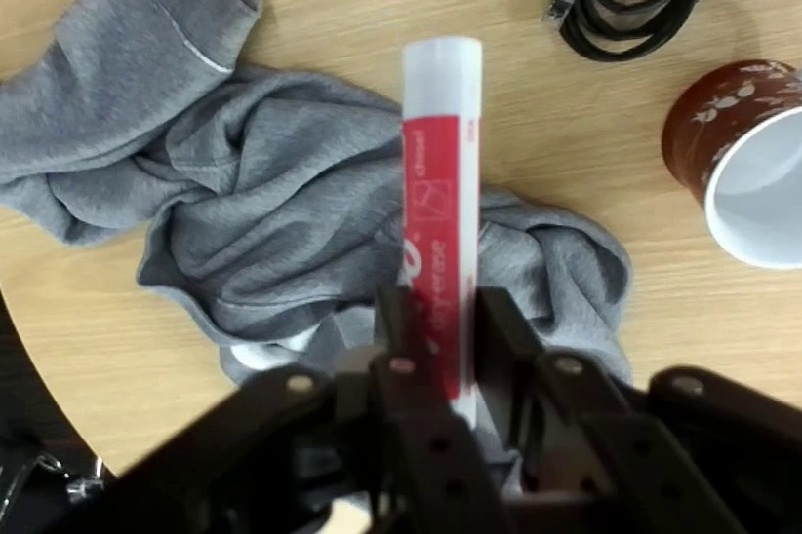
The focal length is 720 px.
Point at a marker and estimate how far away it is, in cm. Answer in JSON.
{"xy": [441, 175], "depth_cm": 15.7}
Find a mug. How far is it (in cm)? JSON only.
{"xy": [735, 111], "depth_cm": 38.4}
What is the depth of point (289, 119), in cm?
42.8
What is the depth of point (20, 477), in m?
1.04
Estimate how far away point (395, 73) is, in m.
0.46
